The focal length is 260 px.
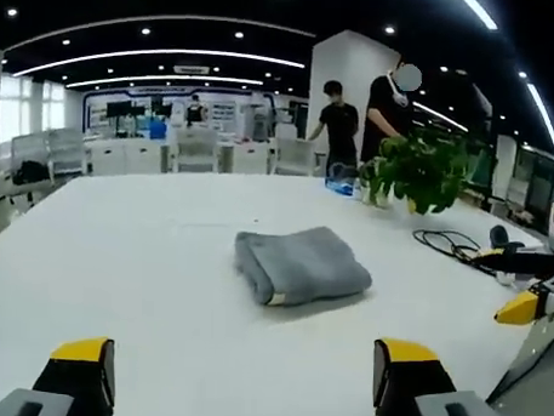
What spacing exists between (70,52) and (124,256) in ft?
19.448

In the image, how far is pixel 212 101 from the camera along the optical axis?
553.7 centimetres

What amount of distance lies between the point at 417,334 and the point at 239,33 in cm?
534.7

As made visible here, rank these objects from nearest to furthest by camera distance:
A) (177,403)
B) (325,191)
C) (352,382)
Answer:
1. (177,403)
2. (352,382)
3. (325,191)

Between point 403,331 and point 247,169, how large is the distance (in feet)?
8.725

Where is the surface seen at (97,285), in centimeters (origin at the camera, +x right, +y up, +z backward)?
(-26.8, -11.3, -30.3)

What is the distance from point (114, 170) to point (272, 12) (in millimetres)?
3353

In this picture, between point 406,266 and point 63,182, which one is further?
point 63,182

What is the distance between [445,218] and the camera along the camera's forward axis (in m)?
0.948

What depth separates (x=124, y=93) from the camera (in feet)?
16.850

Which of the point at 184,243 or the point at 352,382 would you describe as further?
the point at 184,243

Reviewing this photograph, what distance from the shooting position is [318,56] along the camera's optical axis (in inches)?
144.07

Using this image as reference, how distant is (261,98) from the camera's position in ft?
19.180

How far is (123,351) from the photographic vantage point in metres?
0.213

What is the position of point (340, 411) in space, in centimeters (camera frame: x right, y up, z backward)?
(6.7, -19.5, -18.6)

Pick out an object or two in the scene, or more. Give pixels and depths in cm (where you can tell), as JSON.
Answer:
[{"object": "black cable", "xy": [445, 244]}, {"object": "towel", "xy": [302, 266], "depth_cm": 37.9}, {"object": "white table", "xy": [154, 331], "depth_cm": 25.5}, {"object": "potted plant", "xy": [423, 169], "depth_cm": 71.1}]

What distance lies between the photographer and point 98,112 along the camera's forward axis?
5013 mm

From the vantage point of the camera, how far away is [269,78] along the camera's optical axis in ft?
19.592
